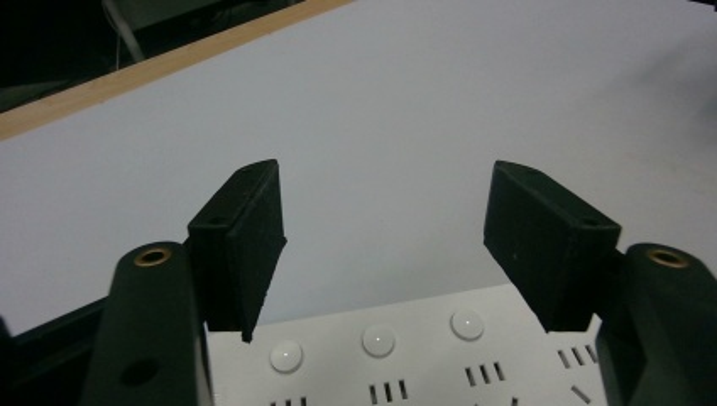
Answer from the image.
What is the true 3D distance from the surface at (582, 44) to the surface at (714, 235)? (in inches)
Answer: 10.2 in
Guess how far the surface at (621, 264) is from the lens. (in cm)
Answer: 7.5 cm
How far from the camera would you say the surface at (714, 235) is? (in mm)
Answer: 230 mm
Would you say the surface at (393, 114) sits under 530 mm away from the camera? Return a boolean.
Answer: true
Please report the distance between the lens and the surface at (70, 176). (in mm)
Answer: 309 mm
